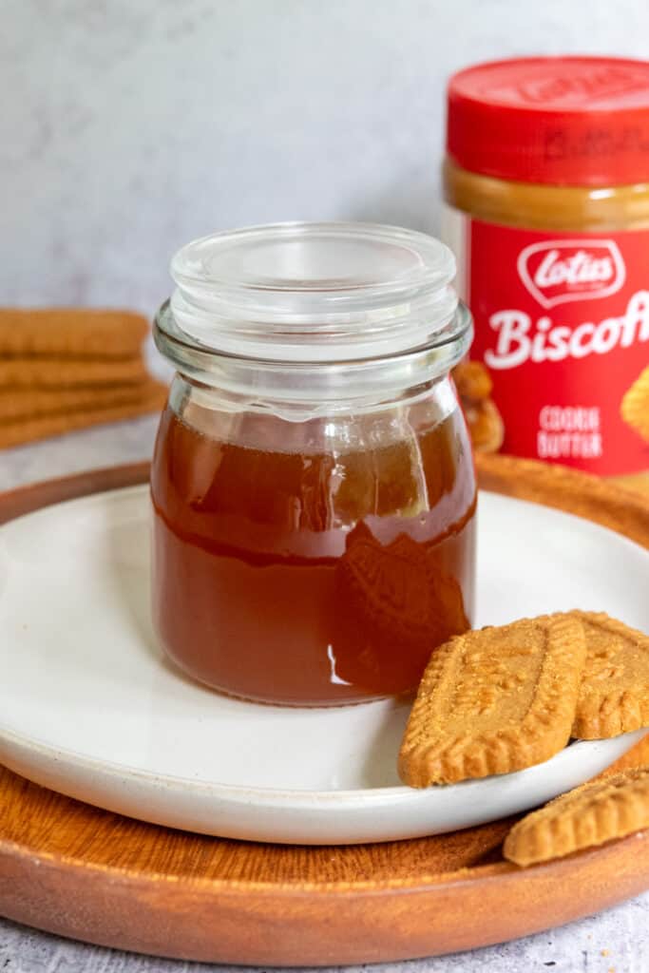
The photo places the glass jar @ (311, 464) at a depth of 453 millimeters.
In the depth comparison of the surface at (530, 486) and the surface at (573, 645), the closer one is the surface at (573, 645).
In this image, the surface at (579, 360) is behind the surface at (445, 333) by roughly 119 millimeters.
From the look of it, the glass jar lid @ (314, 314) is 445 millimeters from the camera.
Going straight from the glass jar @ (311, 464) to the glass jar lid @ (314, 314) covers 33 millimeters.
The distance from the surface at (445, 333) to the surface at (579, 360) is 127 millimeters.
